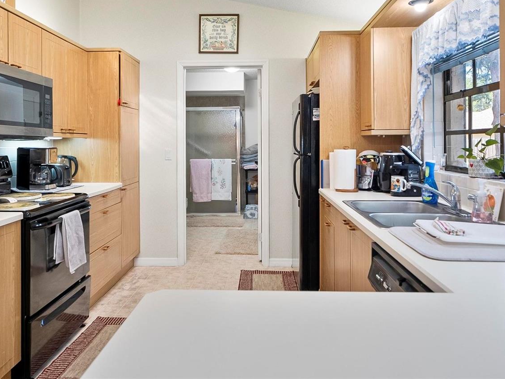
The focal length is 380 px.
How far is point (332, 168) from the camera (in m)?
3.00
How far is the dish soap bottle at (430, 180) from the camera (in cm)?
227.3
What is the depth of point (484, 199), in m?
1.74
